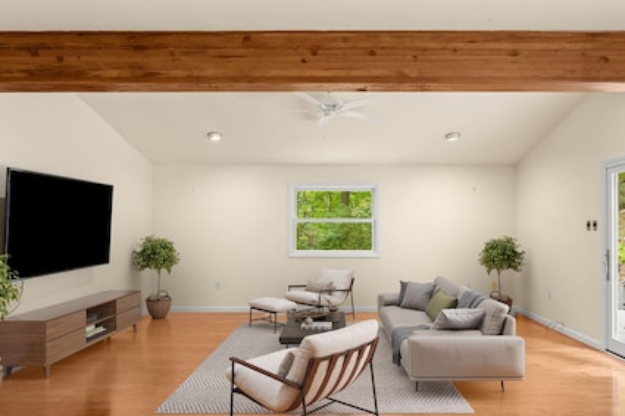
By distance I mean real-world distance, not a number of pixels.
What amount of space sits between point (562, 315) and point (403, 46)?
4.75m

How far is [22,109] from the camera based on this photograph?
4.63m

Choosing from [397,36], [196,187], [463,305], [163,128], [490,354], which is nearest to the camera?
[397,36]

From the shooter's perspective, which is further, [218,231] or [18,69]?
[218,231]

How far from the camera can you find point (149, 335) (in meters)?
5.76

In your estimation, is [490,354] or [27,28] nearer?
[27,28]

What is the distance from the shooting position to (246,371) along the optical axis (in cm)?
295

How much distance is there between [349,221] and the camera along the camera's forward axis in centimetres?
751

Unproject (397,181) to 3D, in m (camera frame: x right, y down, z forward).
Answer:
(1.47, -0.44, 7.43)

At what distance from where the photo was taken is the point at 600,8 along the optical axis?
7.40 feet

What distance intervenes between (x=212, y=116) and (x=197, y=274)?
110 inches

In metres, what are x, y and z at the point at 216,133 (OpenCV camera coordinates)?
(-1.34, -1.05, 6.44)

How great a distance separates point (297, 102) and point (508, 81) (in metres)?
3.48

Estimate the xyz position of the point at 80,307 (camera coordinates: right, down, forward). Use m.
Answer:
(-2.40, 1.05, 4.67)

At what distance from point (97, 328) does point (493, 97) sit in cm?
529

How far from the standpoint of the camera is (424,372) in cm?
348

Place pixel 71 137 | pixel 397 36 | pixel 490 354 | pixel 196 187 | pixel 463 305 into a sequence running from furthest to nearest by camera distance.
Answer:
1. pixel 196 187
2. pixel 71 137
3. pixel 463 305
4. pixel 490 354
5. pixel 397 36

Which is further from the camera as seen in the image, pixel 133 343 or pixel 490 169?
pixel 490 169

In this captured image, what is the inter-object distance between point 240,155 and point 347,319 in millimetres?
3106

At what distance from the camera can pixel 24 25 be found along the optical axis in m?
2.60

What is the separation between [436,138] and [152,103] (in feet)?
12.8

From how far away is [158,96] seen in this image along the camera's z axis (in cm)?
561

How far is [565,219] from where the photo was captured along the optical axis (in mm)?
5580
